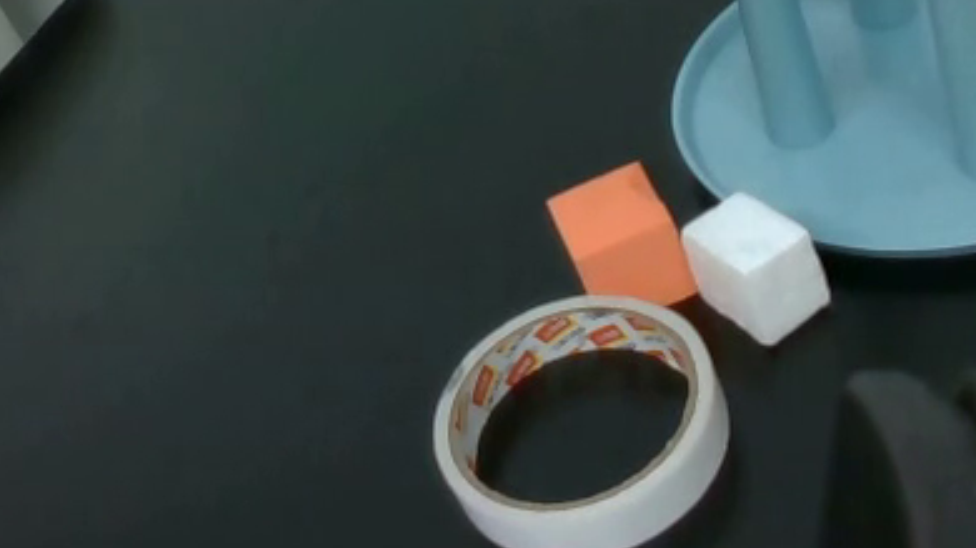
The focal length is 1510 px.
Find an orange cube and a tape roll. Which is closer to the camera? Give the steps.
Orange cube: at (619, 231), depth ≈ 48.0 cm
Tape roll: at (596, 526), depth ≈ 42.0 cm
Compare the depths: 42.0 < 48.0
Closer to the camera: tape roll
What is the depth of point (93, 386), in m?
0.582
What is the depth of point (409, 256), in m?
0.565
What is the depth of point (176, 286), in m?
0.610
